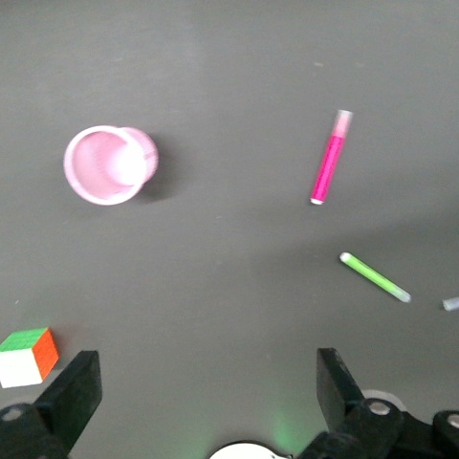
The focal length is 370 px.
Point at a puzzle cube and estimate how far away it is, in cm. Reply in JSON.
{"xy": [25, 356], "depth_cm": 53.7}
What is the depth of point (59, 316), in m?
0.584
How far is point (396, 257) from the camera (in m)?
0.569
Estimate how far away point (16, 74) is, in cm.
48.1
